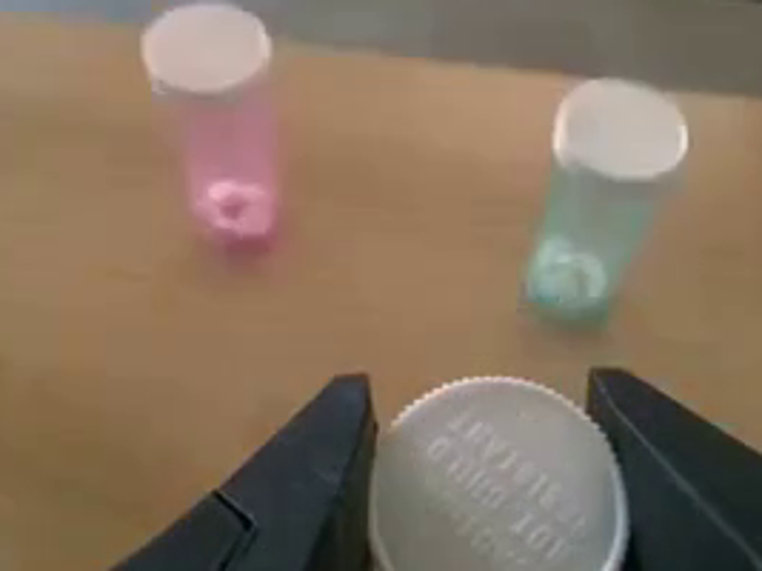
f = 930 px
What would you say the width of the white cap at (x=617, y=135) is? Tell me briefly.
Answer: 26 millimetres
